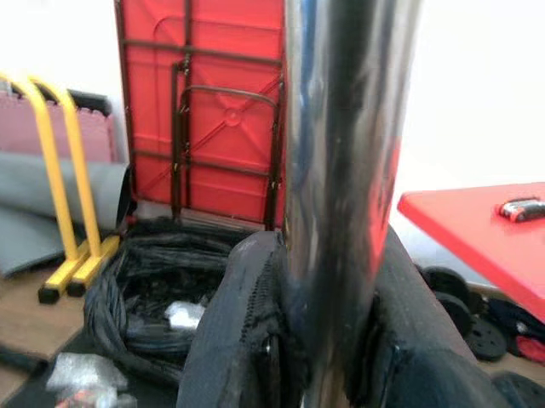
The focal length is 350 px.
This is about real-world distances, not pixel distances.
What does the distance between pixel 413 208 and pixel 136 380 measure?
2.887 feet

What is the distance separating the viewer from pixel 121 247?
42.40 inches

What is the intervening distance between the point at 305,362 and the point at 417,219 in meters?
0.577

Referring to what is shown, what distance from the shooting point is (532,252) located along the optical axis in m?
0.487

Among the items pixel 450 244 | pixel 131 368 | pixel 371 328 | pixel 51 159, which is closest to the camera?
pixel 371 328

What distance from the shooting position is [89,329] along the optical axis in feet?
3.009

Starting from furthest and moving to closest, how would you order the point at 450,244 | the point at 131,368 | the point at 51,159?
the point at 51,159 → the point at 131,368 → the point at 450,244

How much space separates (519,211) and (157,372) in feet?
2.912

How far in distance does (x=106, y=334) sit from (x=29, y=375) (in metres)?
0.307

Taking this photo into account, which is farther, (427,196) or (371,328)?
(427,196)

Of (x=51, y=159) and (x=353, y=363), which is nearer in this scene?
(x=353, y=363)

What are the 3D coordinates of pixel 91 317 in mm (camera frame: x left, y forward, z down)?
(482, 923, 317)

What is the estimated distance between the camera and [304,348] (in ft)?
0.204

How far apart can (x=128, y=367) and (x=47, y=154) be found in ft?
2.417

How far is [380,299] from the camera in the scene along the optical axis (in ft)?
0.207

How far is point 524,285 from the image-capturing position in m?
0.424

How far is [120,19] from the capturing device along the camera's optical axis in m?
1.221

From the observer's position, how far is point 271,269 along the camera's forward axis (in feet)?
0.226

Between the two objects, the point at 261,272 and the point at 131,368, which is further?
the point at 131,368

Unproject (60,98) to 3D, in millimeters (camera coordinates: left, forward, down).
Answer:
(679, 1109, -325)

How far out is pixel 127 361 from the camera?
884 mm

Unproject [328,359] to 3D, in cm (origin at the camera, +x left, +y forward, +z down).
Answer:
(-1.0, 6.2, 2.9)

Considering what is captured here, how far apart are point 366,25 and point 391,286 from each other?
4.5 centimetres
